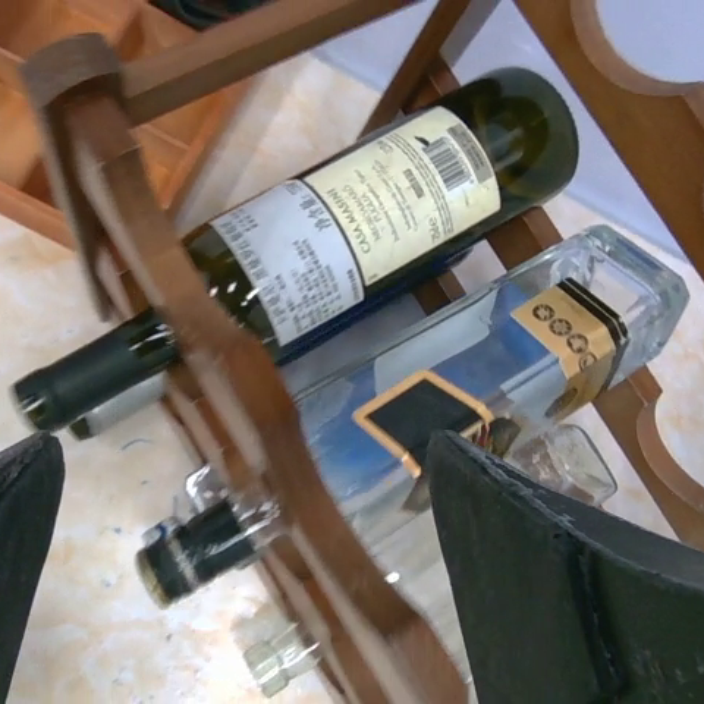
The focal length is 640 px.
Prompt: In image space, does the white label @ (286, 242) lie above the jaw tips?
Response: Yes.

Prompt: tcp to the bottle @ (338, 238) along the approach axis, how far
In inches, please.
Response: 5.5 in ahead.

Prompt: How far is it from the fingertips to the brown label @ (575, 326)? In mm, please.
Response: I estimate 200 mm.

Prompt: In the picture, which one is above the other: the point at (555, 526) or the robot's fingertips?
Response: The robot's fingertips appear above the point at (555, 526) in the picture.

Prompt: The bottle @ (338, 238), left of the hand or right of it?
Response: The bottle @ (338, 238)? right.

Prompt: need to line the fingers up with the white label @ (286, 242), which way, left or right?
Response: It's right for the white label @ (286, 242).

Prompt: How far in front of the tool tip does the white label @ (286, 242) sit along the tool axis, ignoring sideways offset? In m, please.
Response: About 0.137 m along the axis.

